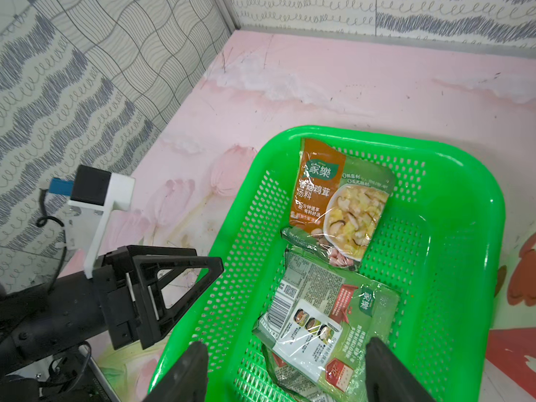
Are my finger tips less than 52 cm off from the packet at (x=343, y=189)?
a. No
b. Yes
b.
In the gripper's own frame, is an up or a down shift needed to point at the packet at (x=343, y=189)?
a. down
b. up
a.
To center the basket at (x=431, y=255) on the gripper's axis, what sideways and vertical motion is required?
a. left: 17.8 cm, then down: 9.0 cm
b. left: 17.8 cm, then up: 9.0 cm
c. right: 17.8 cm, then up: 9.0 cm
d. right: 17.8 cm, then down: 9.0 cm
d.
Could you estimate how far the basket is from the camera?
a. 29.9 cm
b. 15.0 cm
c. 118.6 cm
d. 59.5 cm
a.
